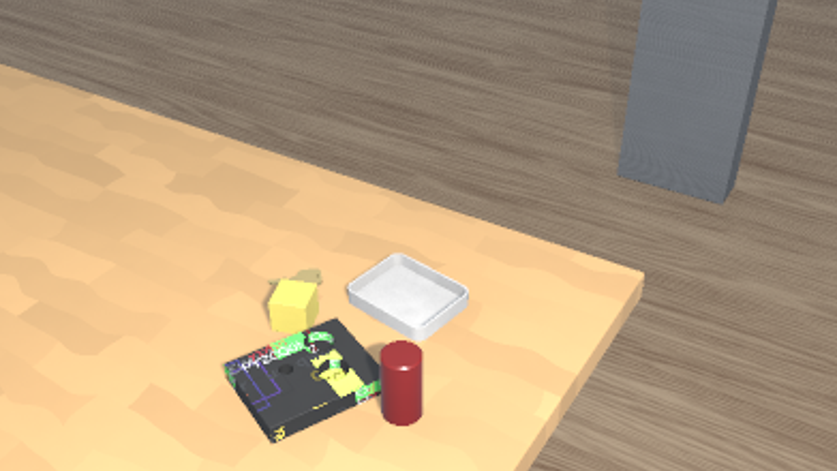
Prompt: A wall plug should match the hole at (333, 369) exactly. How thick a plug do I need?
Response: Approx. 2 cm.

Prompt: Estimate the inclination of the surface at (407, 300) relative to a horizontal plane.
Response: Approx. 0°.

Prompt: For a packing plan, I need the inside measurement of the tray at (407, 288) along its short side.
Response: Approx. 6 cm.

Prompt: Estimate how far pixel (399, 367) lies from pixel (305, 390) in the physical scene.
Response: Approx. 8 cm.

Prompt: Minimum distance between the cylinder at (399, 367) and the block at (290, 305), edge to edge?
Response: Approx. 9 cm.

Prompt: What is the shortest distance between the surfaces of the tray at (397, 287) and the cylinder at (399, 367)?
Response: Approx. 6 cm.

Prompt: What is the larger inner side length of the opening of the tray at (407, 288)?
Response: Approx. 8 cm.

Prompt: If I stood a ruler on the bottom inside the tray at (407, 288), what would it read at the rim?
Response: Approx. 1 cm.

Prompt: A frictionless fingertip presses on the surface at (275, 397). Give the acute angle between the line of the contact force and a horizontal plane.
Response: Approx. 90°.

